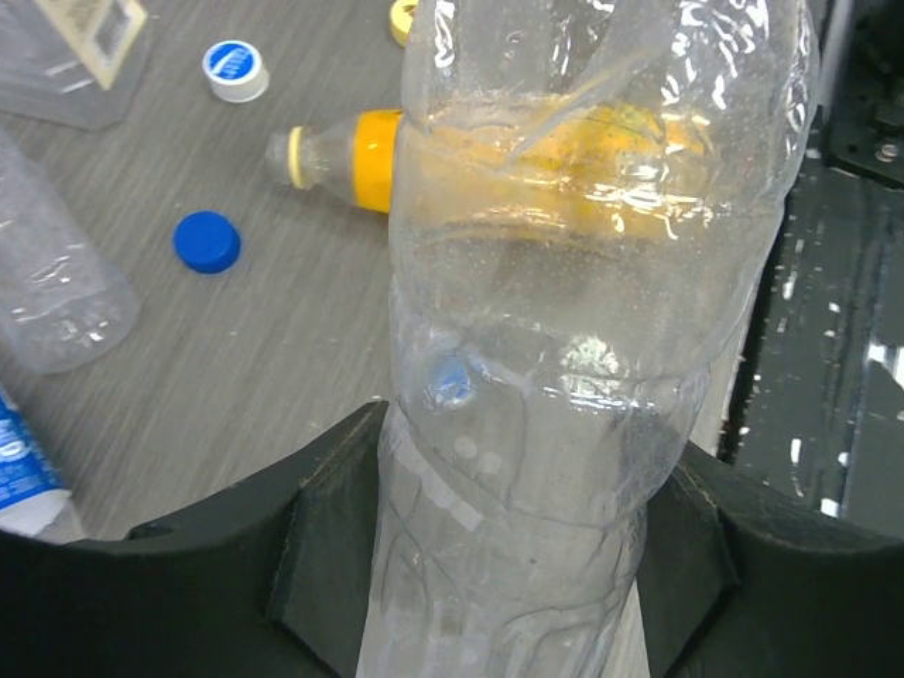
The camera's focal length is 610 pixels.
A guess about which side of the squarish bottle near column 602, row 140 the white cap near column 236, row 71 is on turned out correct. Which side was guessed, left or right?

left

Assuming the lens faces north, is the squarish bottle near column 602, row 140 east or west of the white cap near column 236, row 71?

east

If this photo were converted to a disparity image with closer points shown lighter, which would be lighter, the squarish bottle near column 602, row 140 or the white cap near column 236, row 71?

the squarish bottle

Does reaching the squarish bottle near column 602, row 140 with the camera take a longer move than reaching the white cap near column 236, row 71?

no

